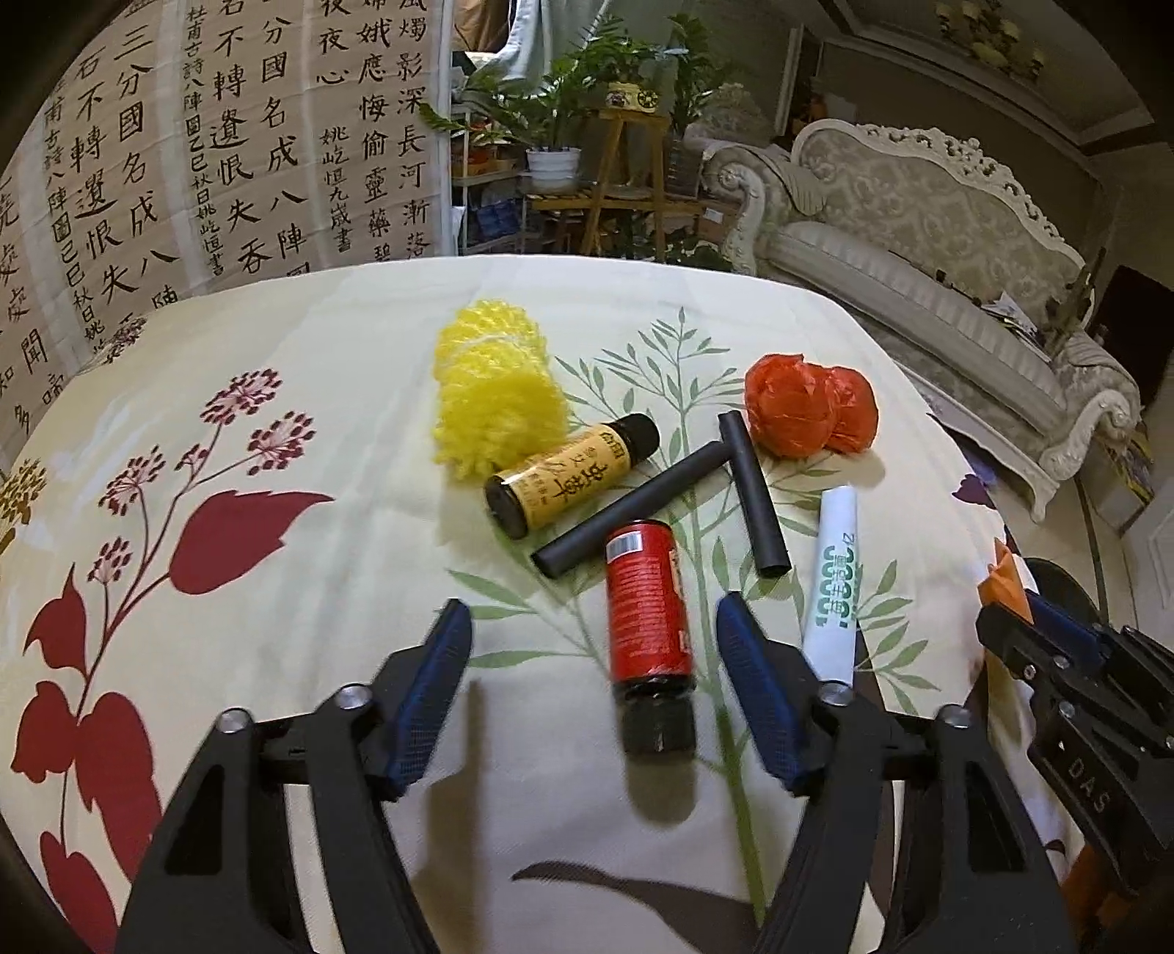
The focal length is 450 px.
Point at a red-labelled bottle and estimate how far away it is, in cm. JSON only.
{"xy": [650, 610], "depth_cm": 12.2}
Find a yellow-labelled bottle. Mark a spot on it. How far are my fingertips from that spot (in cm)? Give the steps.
Where the fingertips would meet: at (592, 610), depth ~ 13.1 cm
Yellow-labelled bottle: at (569, 474), depth ~ 15.3 cm
Ahead = object depth - fingertip depth = 15.3 - 13.1 = 2.2 cm
Right of the fingertips ~ -0.8 cm
Down from the fingertips ~ -4.1 cm
Distance = sqrt(ahead**2 + right**2 + down**2) = sqrt(2.2**2 + (-0.8)**2 + (-4.1)**2) = 4.7 cm
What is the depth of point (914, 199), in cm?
127.6
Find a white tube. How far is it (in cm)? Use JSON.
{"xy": [833, 588], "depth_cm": 14.2}
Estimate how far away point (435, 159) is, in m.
0.808
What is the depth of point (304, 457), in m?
0.174
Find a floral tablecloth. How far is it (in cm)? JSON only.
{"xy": [294, 382], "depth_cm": 21.0}
